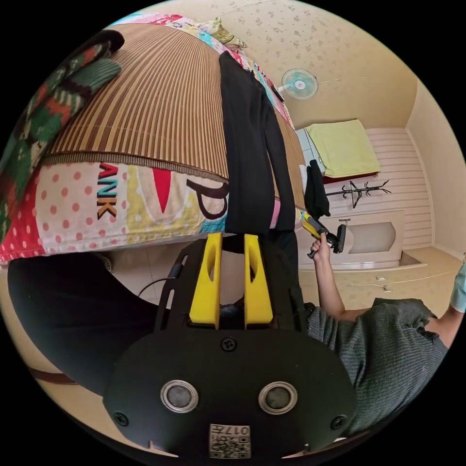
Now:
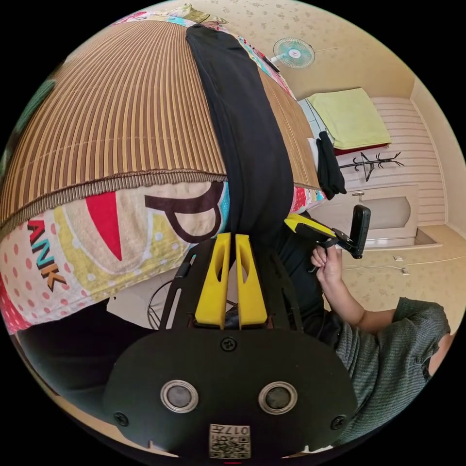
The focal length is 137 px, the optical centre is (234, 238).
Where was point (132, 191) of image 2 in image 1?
[180, 174]
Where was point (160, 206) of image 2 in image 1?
[194, 188]
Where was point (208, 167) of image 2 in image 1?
[223, 173]
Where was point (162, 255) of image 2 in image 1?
[187, 219]
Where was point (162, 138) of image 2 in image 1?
[199, 149]
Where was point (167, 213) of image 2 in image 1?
[197, 193]
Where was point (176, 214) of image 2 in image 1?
[202, 195]
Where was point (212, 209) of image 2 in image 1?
[222, 199]
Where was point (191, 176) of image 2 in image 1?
[213, 176]
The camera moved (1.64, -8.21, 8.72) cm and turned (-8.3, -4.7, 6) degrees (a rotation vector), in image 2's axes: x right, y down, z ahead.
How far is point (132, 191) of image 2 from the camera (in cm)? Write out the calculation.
In image 1: (180, 174)
Lens distortion: too large to triangulate
Depth ≈ 11.3 cm
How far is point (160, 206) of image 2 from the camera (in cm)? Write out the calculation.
In image 1: (194, 188)
Lens distortion: too large to triangulate
Depth ≈ 13.7 cm
